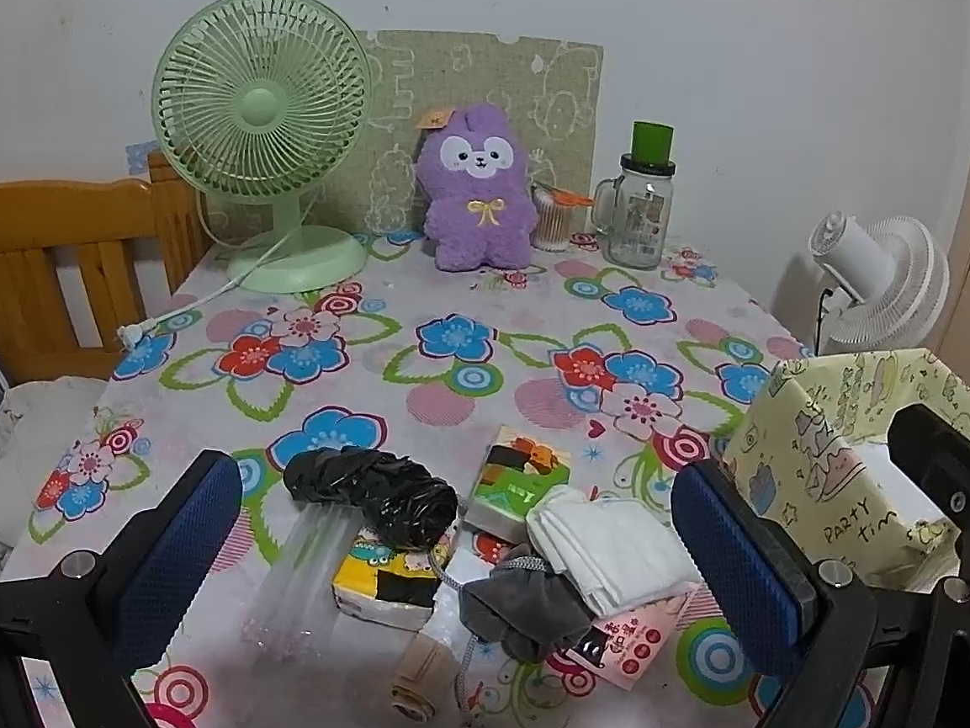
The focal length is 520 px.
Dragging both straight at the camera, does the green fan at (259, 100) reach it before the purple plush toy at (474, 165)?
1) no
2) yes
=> 2
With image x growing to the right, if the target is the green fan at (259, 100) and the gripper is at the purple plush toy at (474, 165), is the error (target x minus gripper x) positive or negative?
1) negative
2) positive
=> 1
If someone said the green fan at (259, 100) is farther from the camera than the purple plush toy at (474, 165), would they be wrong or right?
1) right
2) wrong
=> 2
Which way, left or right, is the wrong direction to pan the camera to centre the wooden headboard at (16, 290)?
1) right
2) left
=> 1
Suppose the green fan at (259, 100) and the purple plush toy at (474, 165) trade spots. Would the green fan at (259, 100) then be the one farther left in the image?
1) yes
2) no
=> 2
